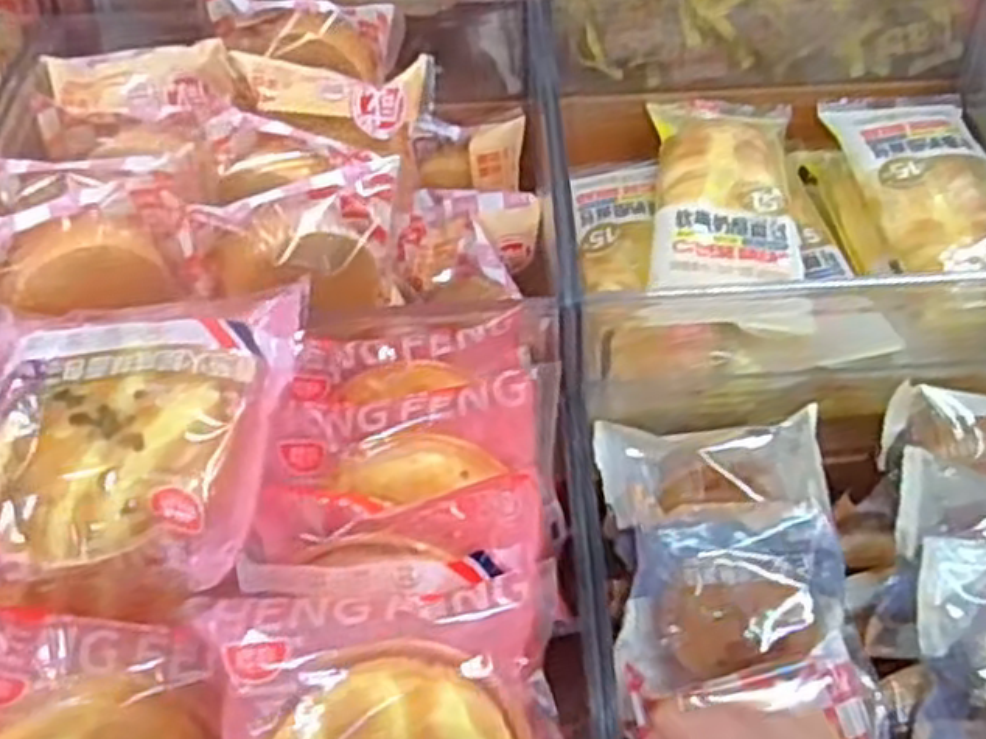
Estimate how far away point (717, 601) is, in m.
0.487
